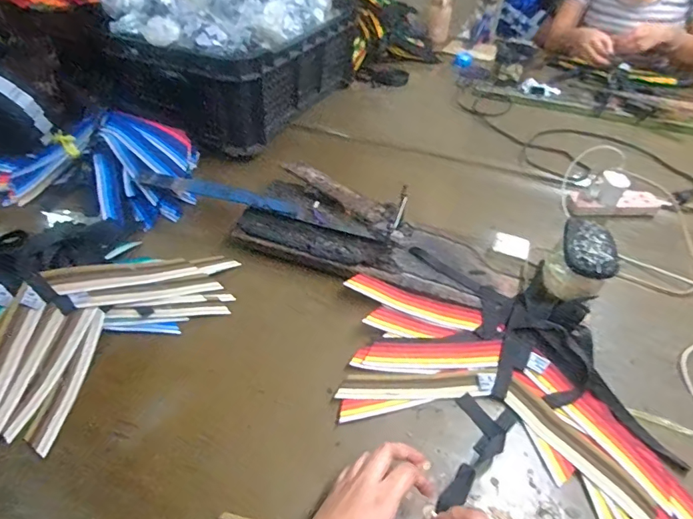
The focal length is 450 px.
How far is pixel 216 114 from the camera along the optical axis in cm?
86.9

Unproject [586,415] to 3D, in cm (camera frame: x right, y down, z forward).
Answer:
(26.5, 17.4, 51.0)

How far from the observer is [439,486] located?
0.453 metres

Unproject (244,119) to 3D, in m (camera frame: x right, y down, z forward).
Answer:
(-0.202, -0.274, 0.889)

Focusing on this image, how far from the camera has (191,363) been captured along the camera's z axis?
0.539m

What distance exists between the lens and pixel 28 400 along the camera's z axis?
0.482m

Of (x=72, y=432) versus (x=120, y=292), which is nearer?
(x=72, y=432)

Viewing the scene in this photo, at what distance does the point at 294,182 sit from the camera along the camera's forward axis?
2.610 feet

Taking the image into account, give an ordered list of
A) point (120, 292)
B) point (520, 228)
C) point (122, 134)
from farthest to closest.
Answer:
1. point (520, 228)
2. point (122, 134)
3. point (120, 292)

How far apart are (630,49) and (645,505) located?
1458 mm

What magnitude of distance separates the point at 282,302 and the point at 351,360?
13.0 centimetres

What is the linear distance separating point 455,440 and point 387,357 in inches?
4.77

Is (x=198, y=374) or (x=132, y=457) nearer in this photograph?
(x=132, y=457)

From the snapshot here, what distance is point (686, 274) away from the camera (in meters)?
0.736

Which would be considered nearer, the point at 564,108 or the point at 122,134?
the point at 122,134

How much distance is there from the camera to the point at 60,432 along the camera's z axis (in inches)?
18.05

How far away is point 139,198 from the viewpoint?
76.6 centimetres

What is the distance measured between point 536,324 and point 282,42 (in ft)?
2.270

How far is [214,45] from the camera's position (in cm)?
83.2

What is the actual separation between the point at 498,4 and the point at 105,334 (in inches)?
66.72

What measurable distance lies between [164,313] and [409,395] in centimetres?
33.6

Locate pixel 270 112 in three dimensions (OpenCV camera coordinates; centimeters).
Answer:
(-15.9, -30.2, 94.3)

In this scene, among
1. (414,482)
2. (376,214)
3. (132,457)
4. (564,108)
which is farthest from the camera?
(564,108)
